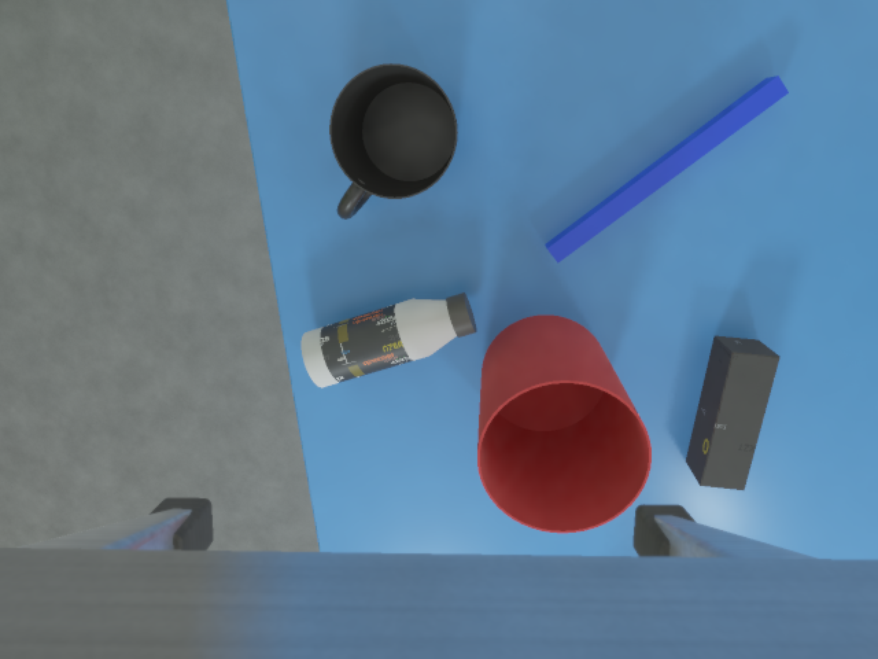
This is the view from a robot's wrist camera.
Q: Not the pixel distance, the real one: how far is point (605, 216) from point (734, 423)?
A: approx. 17.2 centimeters
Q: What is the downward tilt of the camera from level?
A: approx. 71 degrees
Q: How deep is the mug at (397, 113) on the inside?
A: approx. 7.3 centimeters
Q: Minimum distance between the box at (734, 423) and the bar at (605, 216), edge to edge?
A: approx. 11.7 centimeters
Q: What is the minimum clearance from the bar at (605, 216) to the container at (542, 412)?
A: approx. 4.2 centimeters
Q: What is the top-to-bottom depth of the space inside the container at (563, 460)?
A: approx. 12.4 centimeters
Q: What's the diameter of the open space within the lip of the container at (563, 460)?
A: approx. 9.5 centimeters
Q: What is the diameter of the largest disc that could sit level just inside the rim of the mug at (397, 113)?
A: approx. 7.1 centimeters
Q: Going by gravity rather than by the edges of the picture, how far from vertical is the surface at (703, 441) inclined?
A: approx. 1 degree
